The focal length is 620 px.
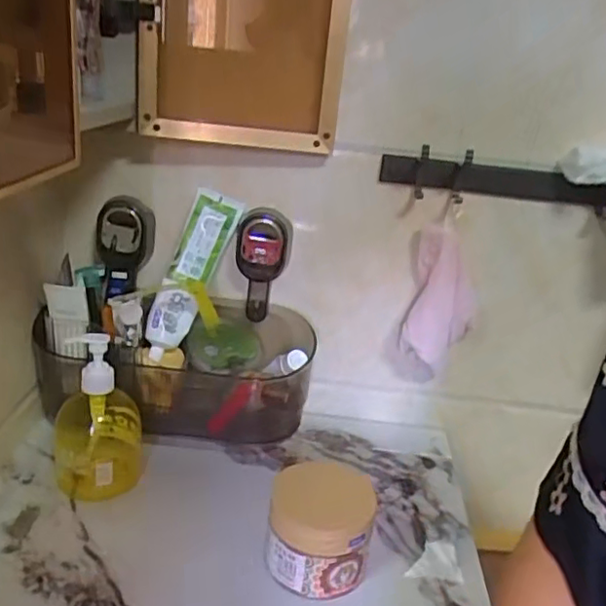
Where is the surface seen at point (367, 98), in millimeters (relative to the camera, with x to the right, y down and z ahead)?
(68, -213, 645)

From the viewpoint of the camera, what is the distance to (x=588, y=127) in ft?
2.119

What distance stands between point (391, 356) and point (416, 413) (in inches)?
3.47

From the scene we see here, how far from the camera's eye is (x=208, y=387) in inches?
30.95

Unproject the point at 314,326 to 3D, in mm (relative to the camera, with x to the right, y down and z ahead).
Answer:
(14, 29, 763)

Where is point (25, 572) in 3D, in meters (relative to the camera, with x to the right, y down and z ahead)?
(-0.241, 0.234, 0.538)

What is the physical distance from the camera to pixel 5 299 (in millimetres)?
642

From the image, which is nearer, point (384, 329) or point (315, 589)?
point (315, 589)

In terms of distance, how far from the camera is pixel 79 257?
778 mm

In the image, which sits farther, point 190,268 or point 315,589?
point 190,268

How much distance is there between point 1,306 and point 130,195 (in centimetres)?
19.1

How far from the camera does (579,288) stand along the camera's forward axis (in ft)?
2.361

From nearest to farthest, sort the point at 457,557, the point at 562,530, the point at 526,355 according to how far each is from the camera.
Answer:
1. the point at 562,530
2. the point at 457,557
3. the point at 526,355

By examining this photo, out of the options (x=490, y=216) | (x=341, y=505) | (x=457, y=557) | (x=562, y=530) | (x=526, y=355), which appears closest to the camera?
(x=562, y=530)

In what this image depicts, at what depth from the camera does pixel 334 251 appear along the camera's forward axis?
72.8cm

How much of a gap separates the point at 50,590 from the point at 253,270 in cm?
37.5

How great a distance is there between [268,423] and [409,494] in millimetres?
175

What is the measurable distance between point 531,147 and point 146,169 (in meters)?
0.418

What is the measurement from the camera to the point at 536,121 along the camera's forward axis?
63.0 cm

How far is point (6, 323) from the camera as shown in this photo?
0.649 metres

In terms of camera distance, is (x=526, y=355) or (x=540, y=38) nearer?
(x=540, y=38)

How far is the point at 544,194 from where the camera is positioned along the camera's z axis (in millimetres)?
677

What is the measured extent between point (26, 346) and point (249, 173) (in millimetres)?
311
